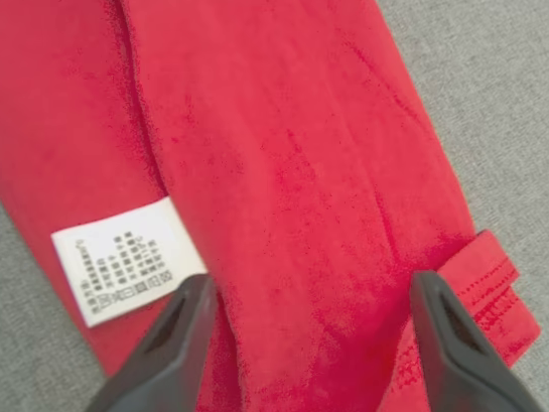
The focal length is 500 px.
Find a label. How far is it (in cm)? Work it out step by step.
Location: (129, 262)
Edge pixels: (68, 282), (186, 232)
Size in the image = sqrt((186 - 68)**2 + (282 - 232)**2) = 128 px
True size ~ 3.1 cm
Distance from the camera = focal length * true size / size in the image = 500 * 3.1 / 128 = 12.1 cm
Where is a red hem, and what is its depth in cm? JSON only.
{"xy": [408, 404], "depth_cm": 13.7}
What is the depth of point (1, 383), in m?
0.137
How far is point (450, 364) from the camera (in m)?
0.082
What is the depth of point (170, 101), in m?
0.137
